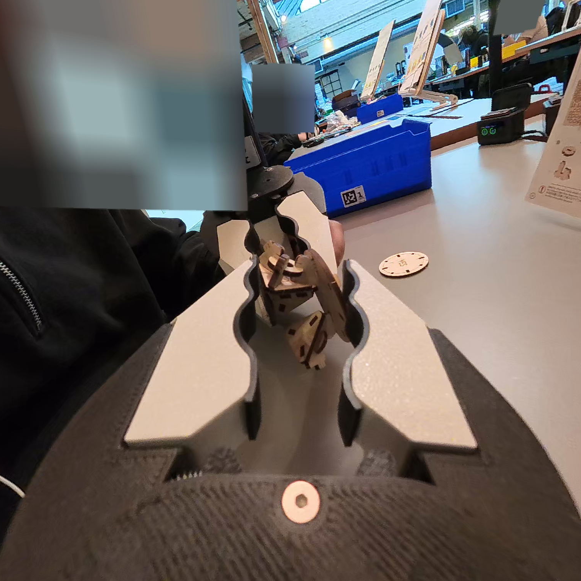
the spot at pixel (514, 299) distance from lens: 24 cm
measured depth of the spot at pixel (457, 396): 7 cm
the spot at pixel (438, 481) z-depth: 6 cm
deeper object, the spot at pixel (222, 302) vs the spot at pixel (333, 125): the spot at pixel (333, 125)
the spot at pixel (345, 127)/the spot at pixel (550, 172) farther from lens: the spot at pixel (345, 127)
